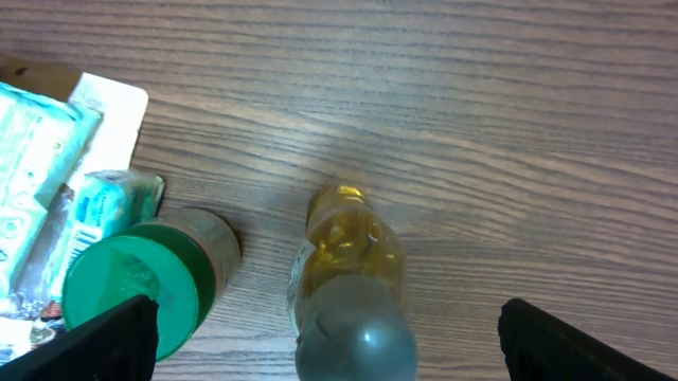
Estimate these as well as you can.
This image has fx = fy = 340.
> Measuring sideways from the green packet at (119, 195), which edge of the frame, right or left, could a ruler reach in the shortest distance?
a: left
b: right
a
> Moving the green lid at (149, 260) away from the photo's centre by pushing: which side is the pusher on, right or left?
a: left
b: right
b
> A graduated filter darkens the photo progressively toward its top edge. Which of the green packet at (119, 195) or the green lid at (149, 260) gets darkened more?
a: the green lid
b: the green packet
b
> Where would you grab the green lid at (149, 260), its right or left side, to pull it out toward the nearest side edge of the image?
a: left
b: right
a
